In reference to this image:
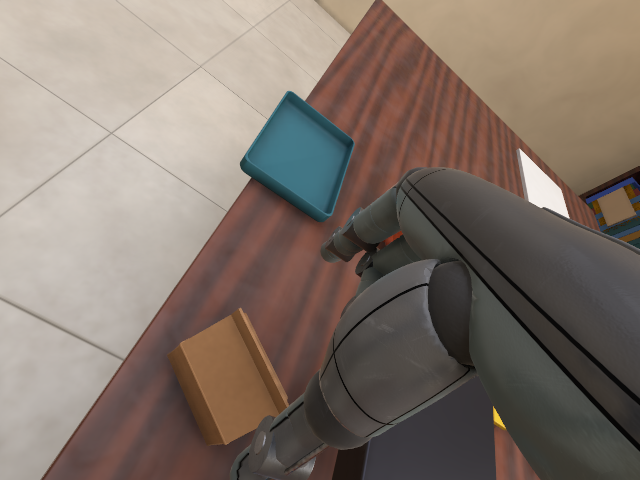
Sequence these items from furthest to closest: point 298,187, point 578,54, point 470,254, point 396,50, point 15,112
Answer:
point 578,54 > point 15,112 > point 396,50 > point 298,187 > point 470,254

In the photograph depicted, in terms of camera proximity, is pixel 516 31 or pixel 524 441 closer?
pixel 524 441

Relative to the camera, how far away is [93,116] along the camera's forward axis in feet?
3.848

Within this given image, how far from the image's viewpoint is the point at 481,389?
287 millimetres

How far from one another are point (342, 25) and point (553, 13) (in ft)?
4.619

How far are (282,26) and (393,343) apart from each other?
8.129 feet

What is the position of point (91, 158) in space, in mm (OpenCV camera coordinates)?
(-723, -258, 1104)

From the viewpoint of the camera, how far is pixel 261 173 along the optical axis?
0.415 m

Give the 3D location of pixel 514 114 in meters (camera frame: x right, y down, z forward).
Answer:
(1.537, -0.992, 2.760)

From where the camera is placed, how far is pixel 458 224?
0.309ft

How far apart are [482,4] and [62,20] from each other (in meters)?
2.411

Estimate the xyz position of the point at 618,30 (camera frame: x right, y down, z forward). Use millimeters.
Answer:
(1909, -1339, 2232)

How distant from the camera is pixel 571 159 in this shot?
2.881m

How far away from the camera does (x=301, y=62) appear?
208.8 cm

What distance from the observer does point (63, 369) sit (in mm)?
834

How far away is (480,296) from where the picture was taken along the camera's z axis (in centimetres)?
7.6

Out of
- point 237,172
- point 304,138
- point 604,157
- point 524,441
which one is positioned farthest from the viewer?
point 604,157

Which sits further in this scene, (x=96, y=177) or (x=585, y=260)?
(x=96, y=177)

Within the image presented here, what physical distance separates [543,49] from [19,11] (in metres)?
2.895

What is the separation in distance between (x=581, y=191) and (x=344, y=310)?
3.690m

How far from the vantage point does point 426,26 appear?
2508mm

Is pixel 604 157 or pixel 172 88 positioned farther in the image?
pixel 604 157

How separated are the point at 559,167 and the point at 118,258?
332.3 cm
